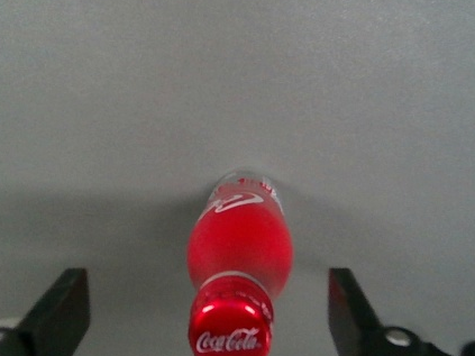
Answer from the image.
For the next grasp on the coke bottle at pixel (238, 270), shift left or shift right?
With respect to the fingers, the coke bottle at pixel (238, 270) is located on the right.

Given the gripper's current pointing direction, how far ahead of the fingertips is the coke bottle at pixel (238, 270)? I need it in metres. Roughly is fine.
The approach-axis offset between the TCP and the coke bottle at pixel (238, 270) is 0.01 metres.

